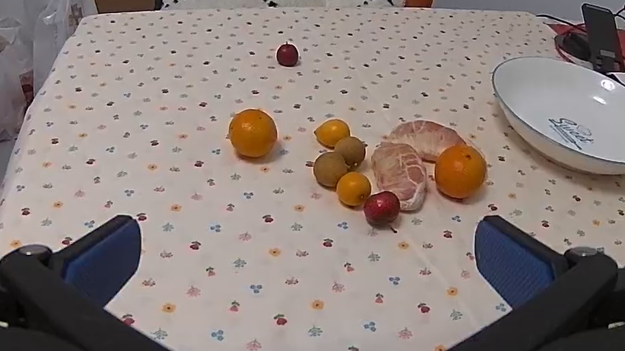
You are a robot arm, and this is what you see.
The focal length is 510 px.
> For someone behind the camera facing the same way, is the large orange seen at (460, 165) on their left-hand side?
No
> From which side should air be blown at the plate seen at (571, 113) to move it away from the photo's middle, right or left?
Left
